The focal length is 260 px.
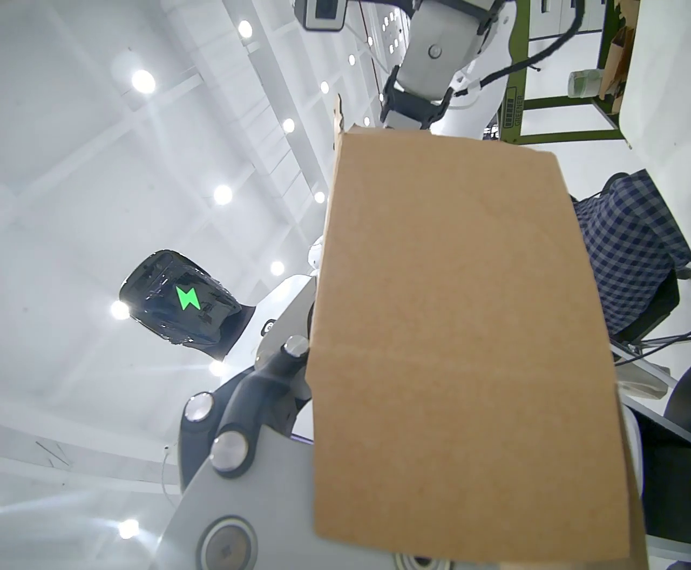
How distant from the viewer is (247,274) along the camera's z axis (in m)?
3.99

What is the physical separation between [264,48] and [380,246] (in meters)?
4.95

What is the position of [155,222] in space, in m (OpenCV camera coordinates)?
(-2.249, -0.570, 3.038)

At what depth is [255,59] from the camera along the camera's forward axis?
374.5cm

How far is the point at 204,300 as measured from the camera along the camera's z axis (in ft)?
1.68

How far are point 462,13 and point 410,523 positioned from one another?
235mm

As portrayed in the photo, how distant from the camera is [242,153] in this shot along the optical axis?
380.7cm

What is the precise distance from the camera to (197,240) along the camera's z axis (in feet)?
11.19

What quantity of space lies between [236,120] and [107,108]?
4.838 ft

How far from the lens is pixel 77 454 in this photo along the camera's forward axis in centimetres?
267.8

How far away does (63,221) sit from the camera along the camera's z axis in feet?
7.87

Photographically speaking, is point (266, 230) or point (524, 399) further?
point (266, 230)

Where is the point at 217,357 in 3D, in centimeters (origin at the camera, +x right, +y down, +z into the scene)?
(-25.6, 18.2, 52.6)

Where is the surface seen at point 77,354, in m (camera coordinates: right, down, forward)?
(-2.802, 0.904, 2.528)

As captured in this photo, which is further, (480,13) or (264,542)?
(480,13)

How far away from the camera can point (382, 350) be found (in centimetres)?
6.0

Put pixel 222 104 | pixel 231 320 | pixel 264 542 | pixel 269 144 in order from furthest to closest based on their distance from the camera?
1. pixel 269 144
2. pixel 222 104
3. pixel 231 320
4. pixel 264 542

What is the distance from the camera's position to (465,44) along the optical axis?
0.15 m

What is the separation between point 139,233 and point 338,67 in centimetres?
450.5

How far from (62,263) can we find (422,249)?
3.68 m

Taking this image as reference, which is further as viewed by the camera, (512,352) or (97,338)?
(97,338)

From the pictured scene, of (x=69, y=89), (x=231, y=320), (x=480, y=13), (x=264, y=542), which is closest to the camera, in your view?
(x=264, y=542)

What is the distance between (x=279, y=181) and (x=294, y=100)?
127.4 centimetres
